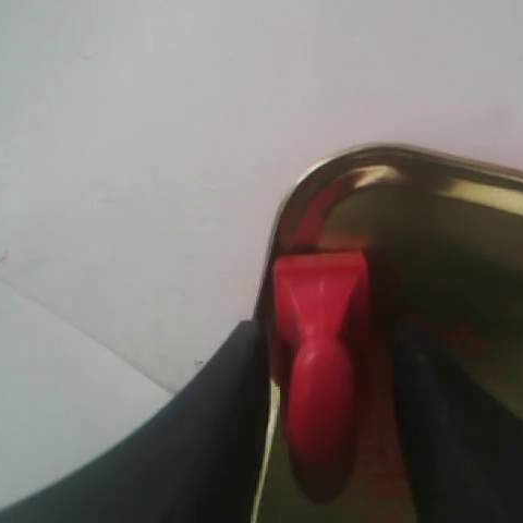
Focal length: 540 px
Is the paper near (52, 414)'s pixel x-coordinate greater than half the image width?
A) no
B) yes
A)
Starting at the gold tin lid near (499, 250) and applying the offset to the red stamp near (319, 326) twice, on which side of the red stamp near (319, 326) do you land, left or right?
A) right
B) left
B)
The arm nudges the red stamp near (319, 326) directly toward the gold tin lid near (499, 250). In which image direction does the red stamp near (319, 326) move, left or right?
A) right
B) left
A)
